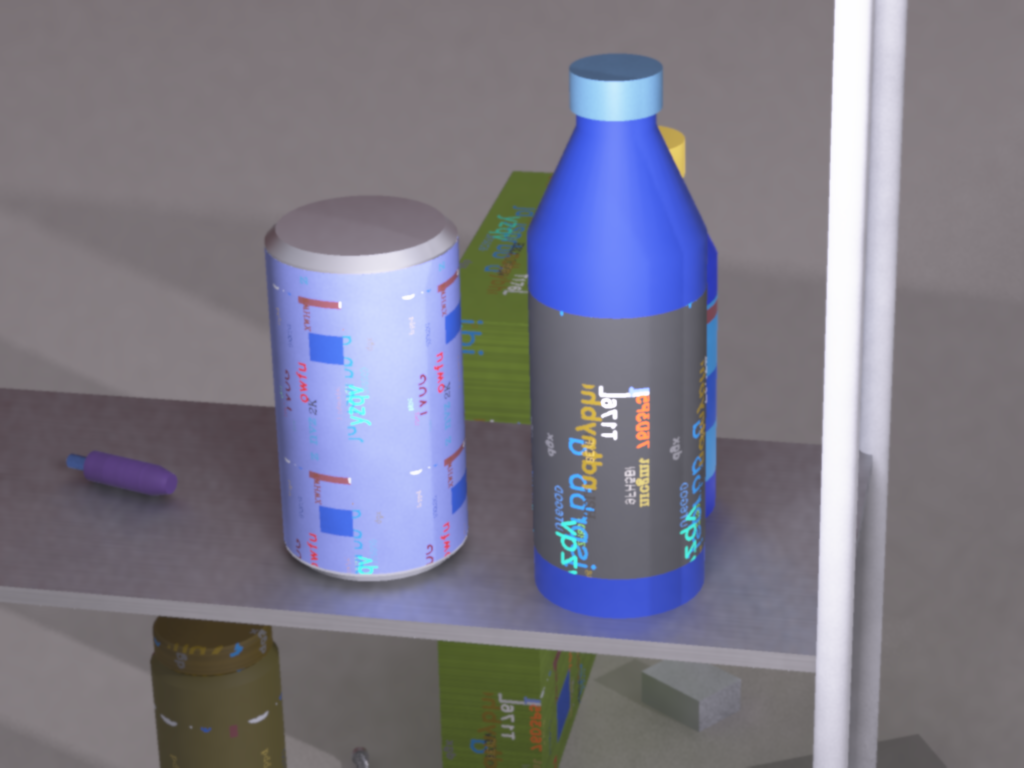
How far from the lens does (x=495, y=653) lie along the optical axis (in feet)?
4.230

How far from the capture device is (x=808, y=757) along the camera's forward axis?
1.359 m

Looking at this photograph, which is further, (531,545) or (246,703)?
(246,703)

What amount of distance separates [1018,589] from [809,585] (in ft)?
2.209

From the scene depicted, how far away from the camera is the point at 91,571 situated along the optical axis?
90.8cm

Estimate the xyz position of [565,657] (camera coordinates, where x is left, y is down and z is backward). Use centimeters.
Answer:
(-2.8, 14.5, -136.2)

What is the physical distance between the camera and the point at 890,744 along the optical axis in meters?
1.369

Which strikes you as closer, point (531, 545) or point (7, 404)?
point (531, 545)

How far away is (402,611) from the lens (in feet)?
2.877

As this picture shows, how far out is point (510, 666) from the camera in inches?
50.81

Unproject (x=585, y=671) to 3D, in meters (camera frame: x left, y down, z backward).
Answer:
(-0.041, 0.160, -1.432)

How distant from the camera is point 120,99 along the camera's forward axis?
2.434m

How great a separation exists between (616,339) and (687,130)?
1.506m

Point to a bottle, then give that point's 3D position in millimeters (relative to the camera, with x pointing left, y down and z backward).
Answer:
[618,357], at (-34, -9, -829)

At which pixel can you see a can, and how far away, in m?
(368, 385), 0.862 m

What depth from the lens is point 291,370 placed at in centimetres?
87.1

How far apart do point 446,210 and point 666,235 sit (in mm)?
1327

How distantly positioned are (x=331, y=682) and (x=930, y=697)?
33.5 centimetres

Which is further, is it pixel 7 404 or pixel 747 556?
pixel 7 404
